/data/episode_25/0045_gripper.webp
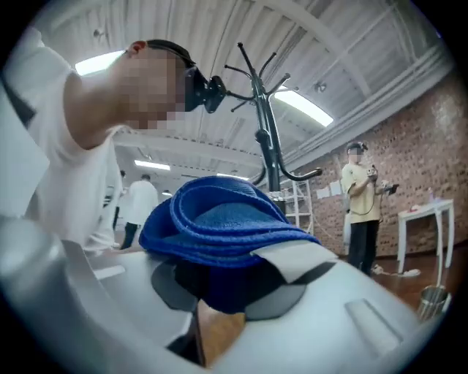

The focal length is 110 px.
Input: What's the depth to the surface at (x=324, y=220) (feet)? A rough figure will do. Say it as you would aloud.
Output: six feet
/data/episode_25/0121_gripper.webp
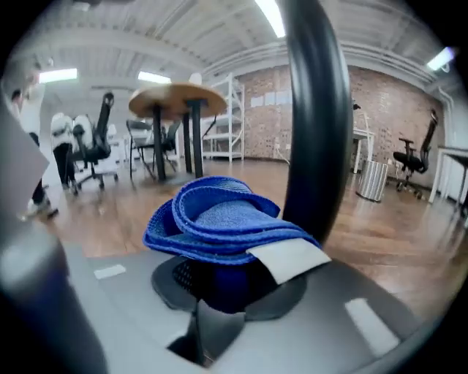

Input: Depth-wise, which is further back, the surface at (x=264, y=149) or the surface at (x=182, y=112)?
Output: the surface at (x=264, y=149)
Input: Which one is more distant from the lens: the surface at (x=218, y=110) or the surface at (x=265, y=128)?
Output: the surface at (x=265, y=128)
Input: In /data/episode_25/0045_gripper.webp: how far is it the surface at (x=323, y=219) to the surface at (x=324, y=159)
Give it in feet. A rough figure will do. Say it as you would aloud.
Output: five feet
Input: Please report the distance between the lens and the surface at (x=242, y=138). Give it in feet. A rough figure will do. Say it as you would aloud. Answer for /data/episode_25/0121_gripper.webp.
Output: eight feet
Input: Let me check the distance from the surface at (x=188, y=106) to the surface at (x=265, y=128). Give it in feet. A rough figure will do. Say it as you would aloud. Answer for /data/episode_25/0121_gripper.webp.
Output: six feet
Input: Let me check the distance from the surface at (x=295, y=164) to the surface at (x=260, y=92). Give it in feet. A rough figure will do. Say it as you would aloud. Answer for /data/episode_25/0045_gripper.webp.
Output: ten feet
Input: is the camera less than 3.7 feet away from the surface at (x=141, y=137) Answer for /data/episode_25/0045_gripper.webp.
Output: no
